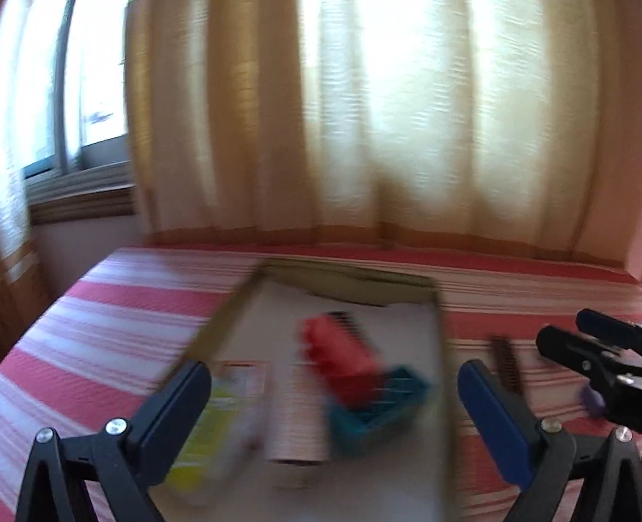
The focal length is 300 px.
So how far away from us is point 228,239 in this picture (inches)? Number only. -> 18.7
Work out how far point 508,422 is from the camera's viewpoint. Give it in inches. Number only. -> 2.5
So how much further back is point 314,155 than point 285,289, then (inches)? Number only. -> 2.9
